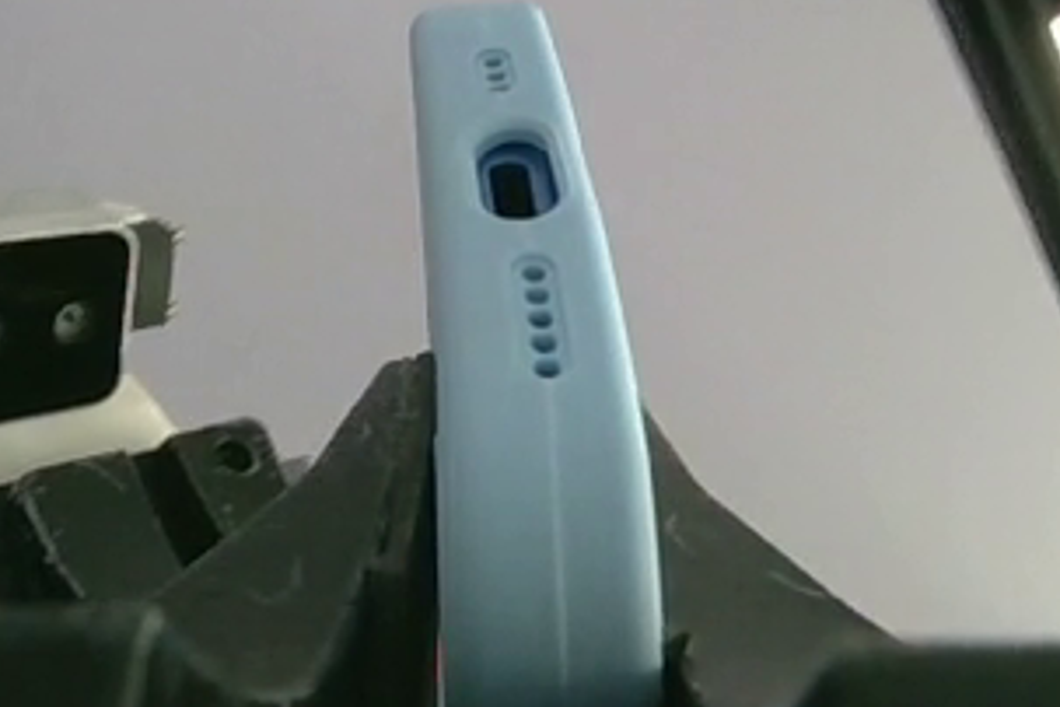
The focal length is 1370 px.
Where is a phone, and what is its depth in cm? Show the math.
Pixel: (550, 565)
Opposite edges: (437, 506), (650, 497)
Apparent span = sqrt((650 - 437)^2 + (506 - 497)^2) = 213 px
Physical span: about 1.2 cm
Depth = focal length * physical span / apparent span = 1370 * 1.2 / 213 = 7.7 cm
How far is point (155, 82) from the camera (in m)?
0.856
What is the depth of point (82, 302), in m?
0.278
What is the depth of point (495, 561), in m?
0.072
